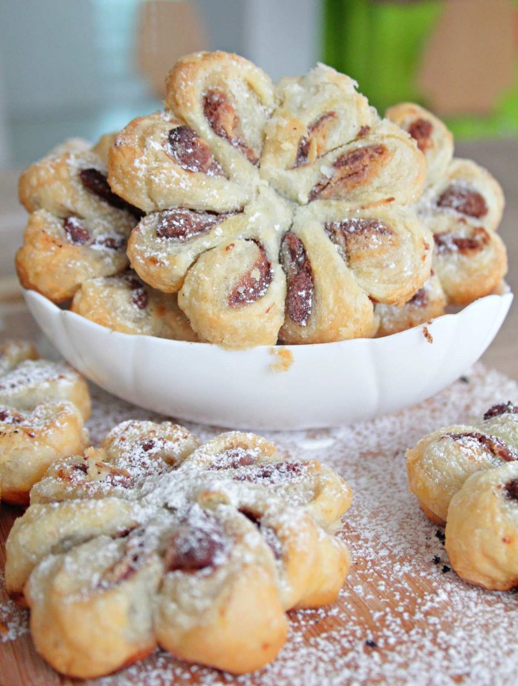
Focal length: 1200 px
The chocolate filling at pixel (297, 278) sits 38 centimetres from the camera.
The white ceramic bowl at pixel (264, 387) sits 39 centimetres from the camera.
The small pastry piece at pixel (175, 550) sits 31 centimetres from the camera.
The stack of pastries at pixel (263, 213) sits 39 centimetres from the camera.
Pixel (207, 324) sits 37 centimetres from the camera.
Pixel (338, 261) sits 38 centimetres from the camera.
